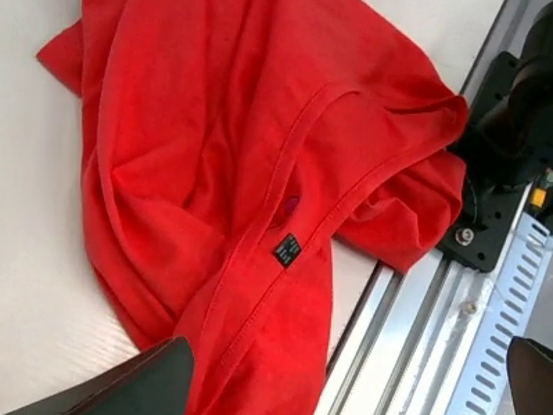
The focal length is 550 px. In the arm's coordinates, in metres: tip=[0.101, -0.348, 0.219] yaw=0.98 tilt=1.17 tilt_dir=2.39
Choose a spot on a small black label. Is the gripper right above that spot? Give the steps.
Small black label: at (287, 251)
Where the gripper would land: (246, 390)
Error right in the picture ≈ 0.016 m
Error up in the picture ≈ 0.078 m
Picture right, in the arm's axes = (cos(yaw), sin(yaw)) = (cos(0.98), sin(0.98)) = (0.557, 0.830)
Picture up, in the arm's axes = (-sin(yaw), cos(yaw)) = (-0.830, 0.557)
Move = error right · picture right + error up · picture up = 0.016 · (0.557, 0.830) + 0.078 · (-0.830, 0.557) = (-0.056, 0.057) m
New position = tip + move = (0.101, -0.348) + (-0.056, 0.057) = (0.045, -0.291) m
Distance to move = √((-0.056)² + 0.057²) = 0.080 m
Lined up (within 0.02 m)? 0.080 ≥ 0.02, so no
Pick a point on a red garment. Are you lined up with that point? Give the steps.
Red garment: at (259, 111)
Where the gripper would land: (246, 390)
Error right in the picture ≈ -0.005 m, ignoring height (the point only appears right of the landing spot because of the viewpoint)
Error up in the picture ≈ 0.159 m
Picture right, in the arm's axes = (cos(yaw), sin(yaw)) = (cos(0.98), sin(0.98)) = (0.557, 0.830)
Picture up, in the arm's axes = (-sin(yaw), cos(yaw)) = (-0.830, 0.557)
Move = error right · picture right + error up · picture up = -0.005 · (0.557, 0.830) + 0.159 · (-0.830, 0.557) = (-0.135, 0.084) m
New position = tip + move = (0.101, -0.348) + (-0.135, 0.084) = (-0.034, -0.264) m
Distance to move = √((-0.135)² + 0.084²) = 0.159 m
Lined up (within 0.02 m)? 0.159 ≥ 0.02, so no
